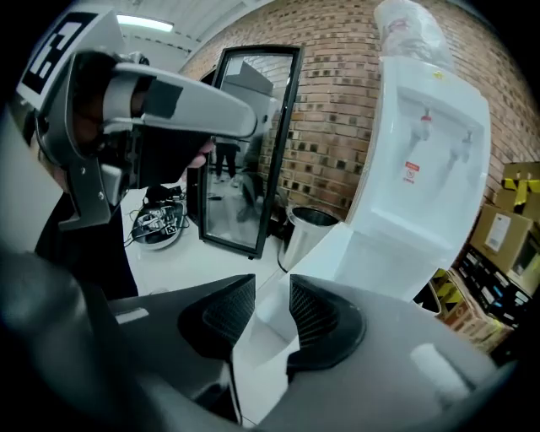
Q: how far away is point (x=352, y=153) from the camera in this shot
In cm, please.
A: The camera is 53.8 centimeters from point (x=352, y=153).
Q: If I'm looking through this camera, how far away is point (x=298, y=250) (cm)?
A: Its depth is about 56.6 centimeters.
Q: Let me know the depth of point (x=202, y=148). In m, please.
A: Maybe 0.098 meters.
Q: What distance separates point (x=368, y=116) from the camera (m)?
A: The camera is 0.441 meters from point (x=368, y=116).
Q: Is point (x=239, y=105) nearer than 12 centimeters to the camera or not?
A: yes
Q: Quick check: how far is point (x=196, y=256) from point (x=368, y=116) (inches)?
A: It comes to 43.6 inches.
